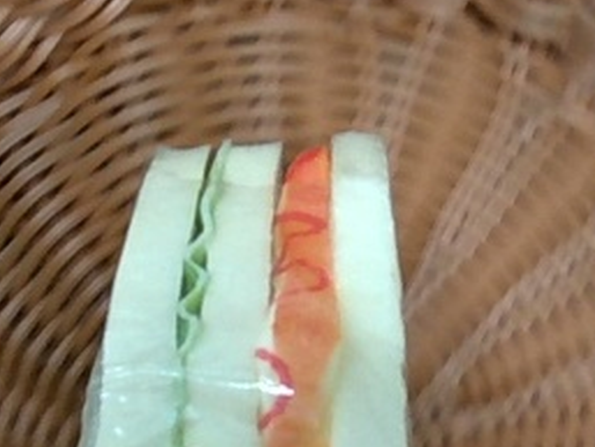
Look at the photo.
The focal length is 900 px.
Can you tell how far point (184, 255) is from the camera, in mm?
155
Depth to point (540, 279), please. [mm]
206
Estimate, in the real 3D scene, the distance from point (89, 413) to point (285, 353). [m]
0.039
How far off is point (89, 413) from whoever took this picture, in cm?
15.4
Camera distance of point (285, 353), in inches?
5.6
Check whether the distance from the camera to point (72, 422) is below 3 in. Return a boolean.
False
